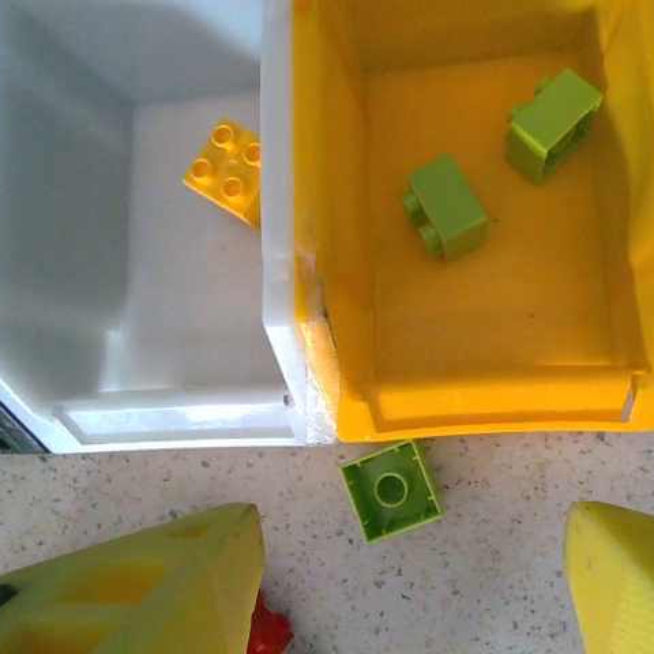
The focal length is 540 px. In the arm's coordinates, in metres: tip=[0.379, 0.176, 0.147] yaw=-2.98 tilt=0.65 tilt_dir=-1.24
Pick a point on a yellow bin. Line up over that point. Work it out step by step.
Yellow bin: pixel (568, 326)
Where the gripper would land: (453, 471)
Gap right in the image ≈ 0.050 m
Gap up in the image ≈ 0.060 m
Image right, in the arm's axes = (cos(yaw), sin(yaw)) = (cos(-2.98), sin(-2.98)) = (-0.987, -0.161)
Image up, in the arm's axes = (-sin(yaw), cos(yaw)) = (0.161, -0.987)
Move = gap right × image right + gap up × image up = 0.050 × (-0.987, -0.161) + 0.060 × (0.161, -0.987) = (-0.040, -0.067) m
Goal = tip + move = (0.379, 0.176) + (-0.040, -0.067) = (0.339, 0.109) m
Distance to move = √((-0.040)² + (-0.067)²) = 0.078 m
Lined up already (within 0.02 m)? 0.078 ≥ 0.02, so no
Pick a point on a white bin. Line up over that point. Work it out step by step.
White bin: pixel (117, 334)
Where the gripper would land: (453, 471)
Gap right in the image ≈ -0.152 m
Gap up in the image ≈ 0.061 m
Image right, in the arm's axes = (cos(yaw), sin(yaw)) = (cos(-2.98), sin(-2.98)) = (-0.987, -0.161)
Image up, in the arm's axes = (-sin(yaw), cos(yaw)) = (0.161, -0.987)
Move = gap right × image right + gap up × image up = -0.152 × (-0.987, -0.161) + 0.061 × (0.161, -0.987) = (0.160, -0.036) m
Goal = tip + move = (0.379, 0.176) + (0.160, -0.036) = (0.539, 0.140) m
Distance to move = √(0.160² + (-0.036)²) = 0.164 m
Lined up already (within 0.02 m)? 0.164 ≥ 0.02, so no
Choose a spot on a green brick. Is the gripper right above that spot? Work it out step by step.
Green brick: pixel (390, 483)
Where the gripper would land: (453, 471)
Gap right in the image ≈ -0.024 m
Gap up in the image ≈ -0.003 m
Image right, in the arm's axes = (cos(yaw), sin(yaw)) = (cos(-2.98), sin(-2.98)) = (-0.987, -0.161)
Image up, in the arm's axes = (-sin(yaw), cos(yaw)) = (0.161, -0.987)
Move = gap right × image right + gap up × image up = -0.024 × (-0.987, -0.161) + (-0.003) × (0.161, -0.987) = (0.023, 0.007) m
Goal = tip + move = (0.379, 0.176) + (0.023, 0.007) = (0.402, 0.183) m
Distance to move = √(0.023² + 0.007²) = 0.024 m
Lined up (within 0.02 m)? 0.024 ≥ 0.02, so no
